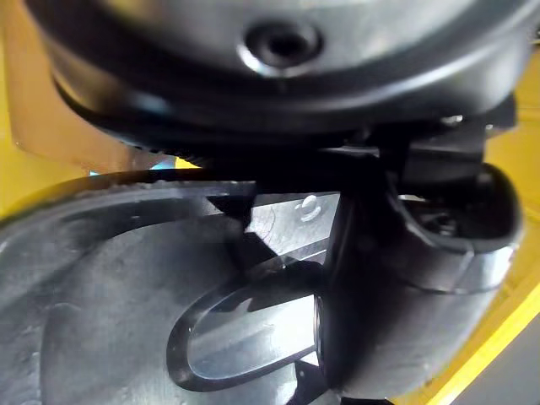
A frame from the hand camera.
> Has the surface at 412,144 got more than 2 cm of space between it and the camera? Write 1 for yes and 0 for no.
1
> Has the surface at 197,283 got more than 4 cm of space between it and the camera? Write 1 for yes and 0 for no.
1
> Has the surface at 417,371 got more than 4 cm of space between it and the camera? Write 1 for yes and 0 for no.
1
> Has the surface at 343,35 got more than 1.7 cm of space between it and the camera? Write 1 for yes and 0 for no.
1
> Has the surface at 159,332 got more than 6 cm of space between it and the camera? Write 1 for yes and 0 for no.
1
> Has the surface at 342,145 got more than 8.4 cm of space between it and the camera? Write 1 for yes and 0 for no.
0
